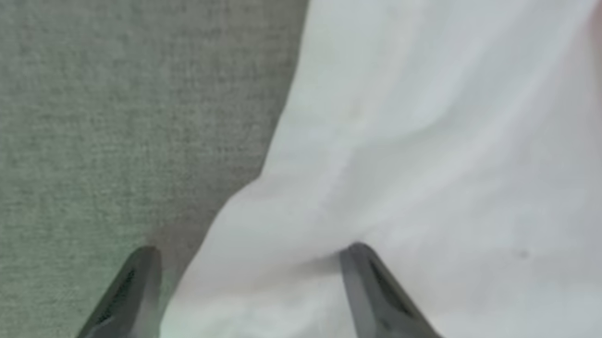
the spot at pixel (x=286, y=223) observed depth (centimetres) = 9.9
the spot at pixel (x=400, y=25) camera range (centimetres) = 8.8
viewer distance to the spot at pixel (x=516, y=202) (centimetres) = 11.4
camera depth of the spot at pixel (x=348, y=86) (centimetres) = 9.2
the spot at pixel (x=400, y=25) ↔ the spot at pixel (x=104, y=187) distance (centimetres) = 6.7
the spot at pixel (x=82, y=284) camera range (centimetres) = 9.9
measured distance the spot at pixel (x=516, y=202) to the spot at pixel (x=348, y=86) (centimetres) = 5.3
